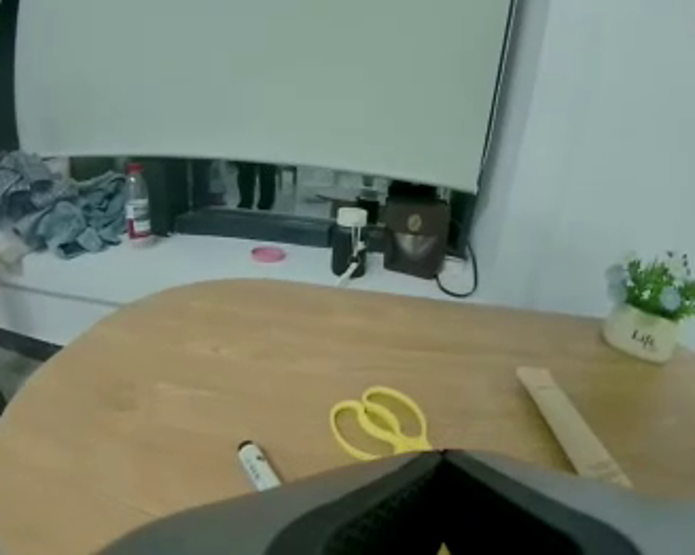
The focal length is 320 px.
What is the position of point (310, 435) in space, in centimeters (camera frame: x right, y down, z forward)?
(-3.7, 13.6, 26.8)

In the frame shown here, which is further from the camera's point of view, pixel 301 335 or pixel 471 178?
pixel 471 178

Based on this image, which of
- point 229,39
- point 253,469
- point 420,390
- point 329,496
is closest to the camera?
point 329,496

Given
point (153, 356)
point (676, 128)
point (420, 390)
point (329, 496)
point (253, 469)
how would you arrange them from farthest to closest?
point (676, 128), point (153, 356), point (420, 390), point (253, 469), point (329, 496)

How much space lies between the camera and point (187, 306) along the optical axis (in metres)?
0.469

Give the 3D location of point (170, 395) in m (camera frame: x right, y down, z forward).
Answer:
(-0.179, 0.112, 0.304)

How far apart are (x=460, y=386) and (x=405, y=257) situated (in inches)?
20.46

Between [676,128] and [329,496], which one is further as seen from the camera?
[676,128]

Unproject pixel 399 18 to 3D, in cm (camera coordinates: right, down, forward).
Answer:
(8.3, -59.0, 61.5)

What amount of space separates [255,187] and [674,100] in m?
1.279

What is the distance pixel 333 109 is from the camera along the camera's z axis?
0.721m

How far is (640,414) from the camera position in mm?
256

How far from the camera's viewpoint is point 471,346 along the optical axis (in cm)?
40.3

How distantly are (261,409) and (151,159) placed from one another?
2.913ft

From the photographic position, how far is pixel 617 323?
0.391 meters

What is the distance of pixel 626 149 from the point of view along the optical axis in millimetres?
483

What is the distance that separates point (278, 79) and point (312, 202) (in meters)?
0.379

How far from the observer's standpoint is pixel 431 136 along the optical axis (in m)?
0.686

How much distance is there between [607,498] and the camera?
5.2 centimetres

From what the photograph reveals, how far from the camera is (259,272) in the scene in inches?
31.02

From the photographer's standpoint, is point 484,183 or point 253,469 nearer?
point 253,469

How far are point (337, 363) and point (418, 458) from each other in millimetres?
274

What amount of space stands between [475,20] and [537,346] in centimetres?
71.3
